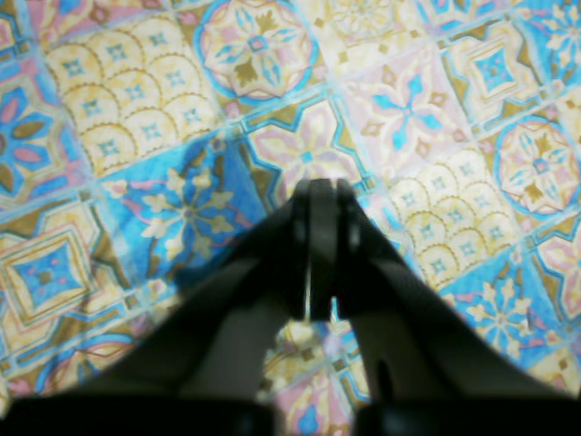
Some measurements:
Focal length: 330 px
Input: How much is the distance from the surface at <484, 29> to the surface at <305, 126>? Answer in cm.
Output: 18.1 cm
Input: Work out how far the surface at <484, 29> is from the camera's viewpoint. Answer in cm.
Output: 26.5 cm
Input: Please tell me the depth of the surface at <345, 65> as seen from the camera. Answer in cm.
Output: 25.0 cm
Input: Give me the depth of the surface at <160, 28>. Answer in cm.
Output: 24.0 cm
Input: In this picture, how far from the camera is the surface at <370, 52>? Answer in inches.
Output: 9.9 in
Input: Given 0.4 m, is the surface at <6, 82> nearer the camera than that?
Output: yes
